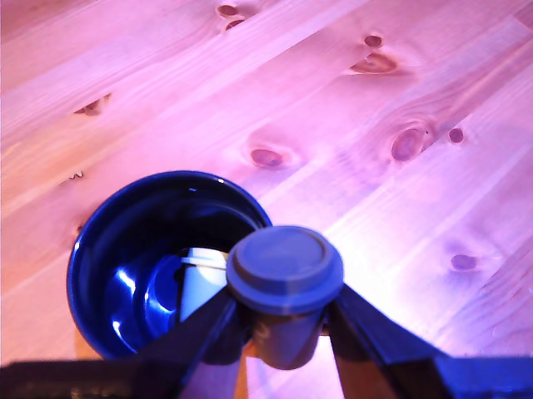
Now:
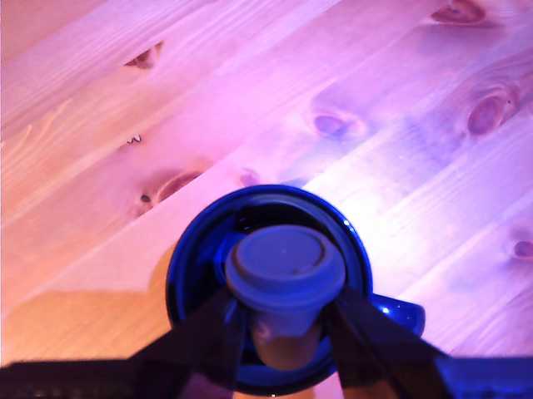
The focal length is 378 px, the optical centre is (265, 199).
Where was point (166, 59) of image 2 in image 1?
[112, 107]
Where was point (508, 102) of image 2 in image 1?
[426, 133]
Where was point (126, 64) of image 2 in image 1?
[75, 112]
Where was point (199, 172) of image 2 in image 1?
hidden
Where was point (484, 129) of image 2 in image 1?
[407, 156]
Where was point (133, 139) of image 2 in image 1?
[75, 175]
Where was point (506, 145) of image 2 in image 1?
[430, 168]
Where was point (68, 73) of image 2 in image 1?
[20, 121]
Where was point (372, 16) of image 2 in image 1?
[299, 70]
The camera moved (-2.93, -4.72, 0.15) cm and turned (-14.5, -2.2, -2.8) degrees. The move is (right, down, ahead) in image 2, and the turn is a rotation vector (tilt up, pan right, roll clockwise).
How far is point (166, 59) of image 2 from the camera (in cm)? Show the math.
In image 1: (112, 107)
Lens distortion: small
Without the rotation = (112, 107) rotated by (14.5, 2.2, 2.8) degrees = (121, -9)
Shift in y = -9 − 59 = -68 px
Pixels from centre = -9 − 199 = -208 px
Depth = (focal length × move down − pixels from centre × move ahead) / shift = (378 × (-4.72) − (-208) × 0.15) / (-68) = (-1784.16 − (-31.2)) / (-68) = -1752.96 / (-68) = 25.8 cm
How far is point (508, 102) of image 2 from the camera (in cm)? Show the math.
In image 1: (426, 133)
Lens distortion: small
Without the rotation = (426, 133) rotated by (14.5, 2.2, 2.8) degrees = (463, 35)
Shift in y = 35 − 102 = -67 px
Pixels from centre = 35 − 199 = -164 px
Depth = (focal length × move down − pixels from centre × move ahead) / shift = (378 × (-4.72) − (-164) × 0.15) / (-67) = (-1784.16 − (-24.6)) / (-67) = -1759.56 / (-67) = 26.3 cm
